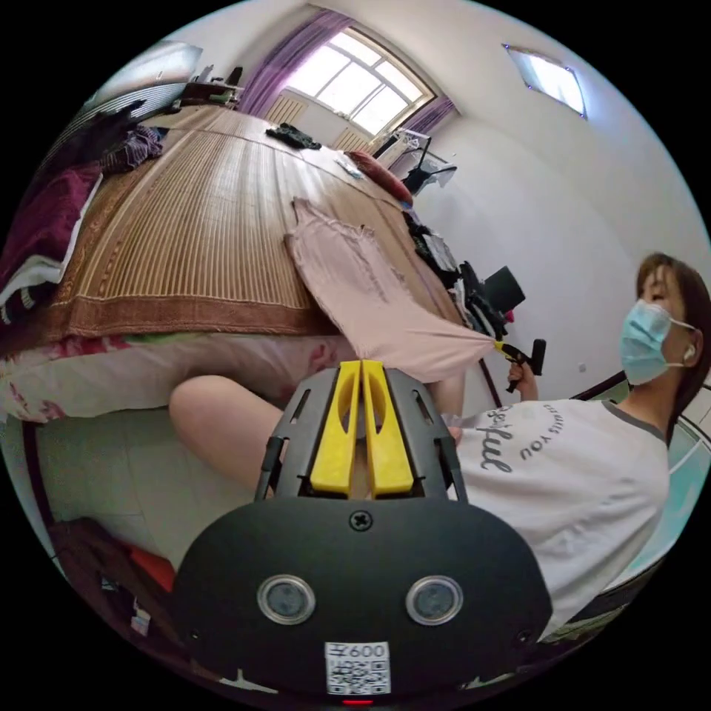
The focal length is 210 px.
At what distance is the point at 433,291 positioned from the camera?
1.123 meters

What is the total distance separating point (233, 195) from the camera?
1.526 feet

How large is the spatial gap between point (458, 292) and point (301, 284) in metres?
1.143

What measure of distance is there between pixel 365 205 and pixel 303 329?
1.109 metres

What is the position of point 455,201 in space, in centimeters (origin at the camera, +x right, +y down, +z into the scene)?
(188.6, -321.4, 312.8)

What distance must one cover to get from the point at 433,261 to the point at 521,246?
9.341 feet

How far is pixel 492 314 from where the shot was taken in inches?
47.19

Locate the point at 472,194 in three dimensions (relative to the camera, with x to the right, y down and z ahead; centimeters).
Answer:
(214.0, -324.1, 286.1)

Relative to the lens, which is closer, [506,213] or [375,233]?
[375,233]

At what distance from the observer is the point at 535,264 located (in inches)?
96.23

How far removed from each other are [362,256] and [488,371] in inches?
152.29

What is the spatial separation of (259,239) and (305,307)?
0.254 m

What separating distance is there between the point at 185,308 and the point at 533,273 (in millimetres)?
4093

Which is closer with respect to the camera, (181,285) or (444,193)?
(181,285)

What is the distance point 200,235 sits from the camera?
35.8cm

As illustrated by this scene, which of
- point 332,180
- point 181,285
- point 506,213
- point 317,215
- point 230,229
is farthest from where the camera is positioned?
point 506,213

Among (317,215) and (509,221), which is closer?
(317,215)

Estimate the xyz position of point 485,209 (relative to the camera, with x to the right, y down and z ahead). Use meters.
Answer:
(2.290, -2.812, 2.787)

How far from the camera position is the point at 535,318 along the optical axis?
8.663 feet

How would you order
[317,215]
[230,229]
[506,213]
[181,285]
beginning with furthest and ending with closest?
[506,213]
[317,215]
[230,229]
[181,285]

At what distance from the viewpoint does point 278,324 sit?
1.423 feet

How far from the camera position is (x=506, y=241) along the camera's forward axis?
2.707 metres

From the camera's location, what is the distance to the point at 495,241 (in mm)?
2843
